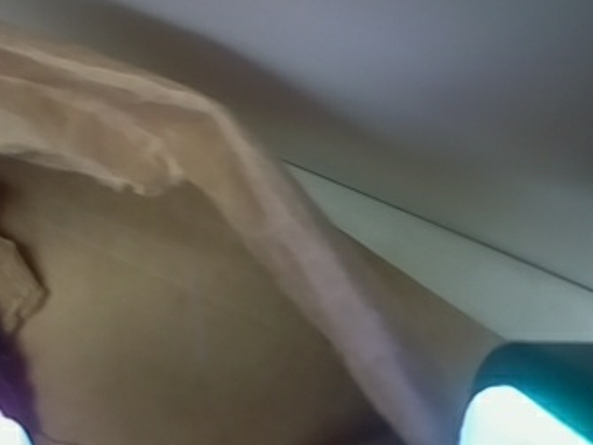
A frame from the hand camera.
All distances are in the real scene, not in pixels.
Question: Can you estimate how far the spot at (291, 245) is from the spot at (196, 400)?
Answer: Approx. 11.5 cm.

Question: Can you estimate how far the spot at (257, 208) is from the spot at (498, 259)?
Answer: Approx. 12.6 cm.

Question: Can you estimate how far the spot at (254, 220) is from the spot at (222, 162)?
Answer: Approx. 1.0 cm.

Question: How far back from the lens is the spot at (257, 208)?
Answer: Approx. 8.3 cm.

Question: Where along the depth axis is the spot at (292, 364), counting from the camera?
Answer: Approx. 18.1 cm.

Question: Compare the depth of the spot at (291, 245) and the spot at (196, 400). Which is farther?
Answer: The spot at (196, 400).

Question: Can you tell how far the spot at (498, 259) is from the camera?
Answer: Approx. 18.8 cm.

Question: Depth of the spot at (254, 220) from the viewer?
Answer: Approx. 8.5 cm.

